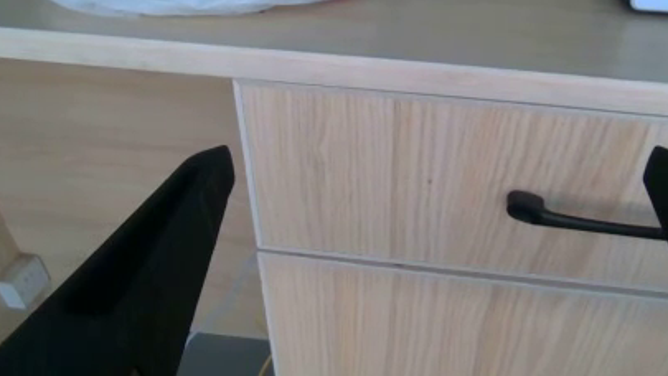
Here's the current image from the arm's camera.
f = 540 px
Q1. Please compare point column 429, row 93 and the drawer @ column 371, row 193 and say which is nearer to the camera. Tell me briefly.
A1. Should be point column 429, row 93.

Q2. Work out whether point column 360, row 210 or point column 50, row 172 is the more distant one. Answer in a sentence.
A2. Point column 50, row 172, it's more distant.

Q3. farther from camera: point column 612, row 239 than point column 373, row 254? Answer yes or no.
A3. no

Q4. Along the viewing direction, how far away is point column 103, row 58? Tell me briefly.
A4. 318 mm or so.

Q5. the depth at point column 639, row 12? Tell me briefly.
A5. 323 mm.

